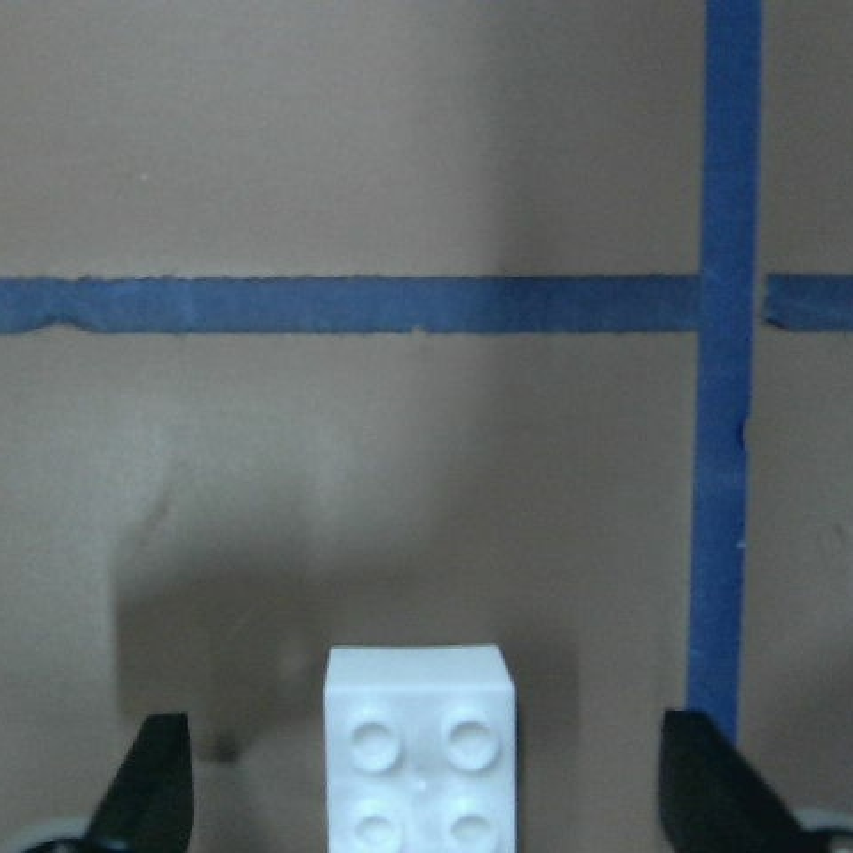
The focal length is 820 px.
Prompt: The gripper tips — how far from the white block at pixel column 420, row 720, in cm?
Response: 2.1cm.

